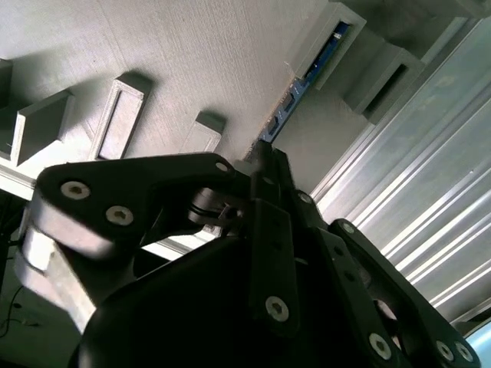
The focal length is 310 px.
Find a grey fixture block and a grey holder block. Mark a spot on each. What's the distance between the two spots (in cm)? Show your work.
Grey fixture block: pixel (130, 90), depth: about 16.1 cm
Grey holder block: pixel (203, 137), depth: about 17.5 cm
Offset in the image plane: about 4.4 cm
Depth offset = 17.5 - 16.1 = 1.4 cm
Total distance = sqrt(offset in the image plane^2 + depth offset^2) = sqrt(4.4^2 + 1.4^2) = 4.6 cm
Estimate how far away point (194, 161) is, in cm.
11.0
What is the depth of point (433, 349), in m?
0.080
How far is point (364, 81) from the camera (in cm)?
15.5
